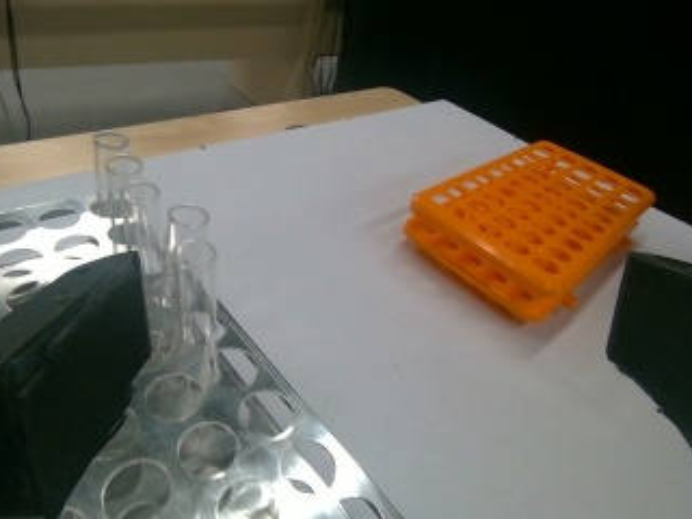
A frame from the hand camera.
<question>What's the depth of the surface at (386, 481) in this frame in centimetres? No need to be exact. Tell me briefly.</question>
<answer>23 cm from the camera.</answer>
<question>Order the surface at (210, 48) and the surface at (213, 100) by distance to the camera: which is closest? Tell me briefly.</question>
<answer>Should be the surface at (210, 48).</answer>
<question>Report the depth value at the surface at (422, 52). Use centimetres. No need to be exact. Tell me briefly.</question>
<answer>I'd say 144 cm.</answer>
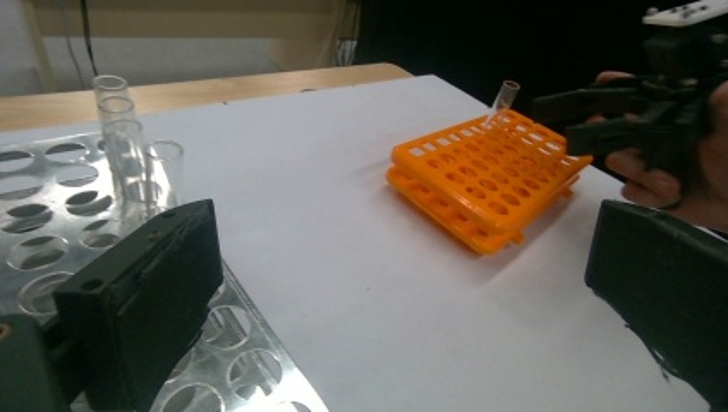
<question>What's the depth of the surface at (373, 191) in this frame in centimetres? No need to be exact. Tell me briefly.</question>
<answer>37 cm from the camera.</answer>
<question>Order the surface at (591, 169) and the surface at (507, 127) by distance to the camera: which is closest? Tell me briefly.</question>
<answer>Should be the surface at (507, 127).</answer>
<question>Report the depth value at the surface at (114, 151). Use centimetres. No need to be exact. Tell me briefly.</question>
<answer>I'd say 20 cm.</answer>
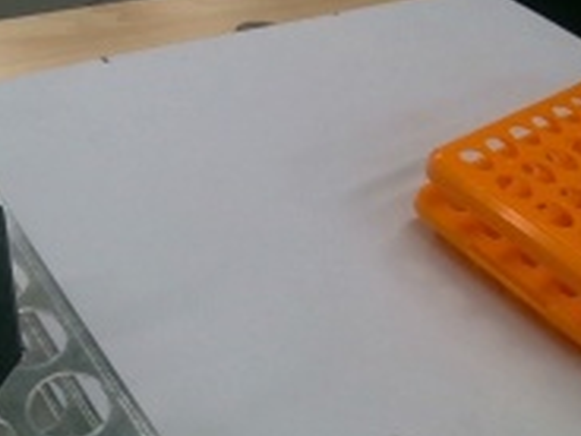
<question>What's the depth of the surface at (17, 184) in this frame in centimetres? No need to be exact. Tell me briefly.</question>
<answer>32 cm from the camera.</answer>
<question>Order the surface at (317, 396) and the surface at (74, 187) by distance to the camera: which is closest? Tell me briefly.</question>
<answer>Should be the surface at (317, 396).</answer>
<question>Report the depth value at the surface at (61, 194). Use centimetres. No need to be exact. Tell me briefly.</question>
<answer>I'd say 32 cm.</answer>
